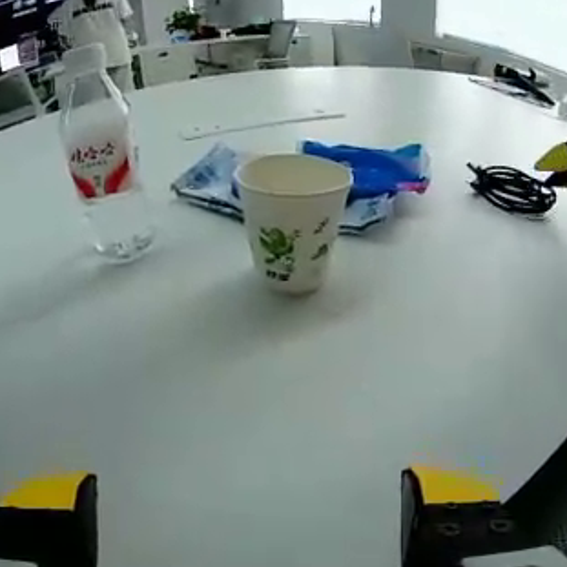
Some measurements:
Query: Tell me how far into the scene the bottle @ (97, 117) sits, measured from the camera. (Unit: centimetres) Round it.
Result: around 23 centimetres
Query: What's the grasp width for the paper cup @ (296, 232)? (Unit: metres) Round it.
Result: around 0.06 metres
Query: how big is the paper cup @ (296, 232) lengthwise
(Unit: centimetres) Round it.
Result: around 10 centimetres
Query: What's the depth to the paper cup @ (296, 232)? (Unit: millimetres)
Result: around 226 millimetres
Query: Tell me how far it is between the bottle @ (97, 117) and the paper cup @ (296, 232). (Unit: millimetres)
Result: around 157 millimetres
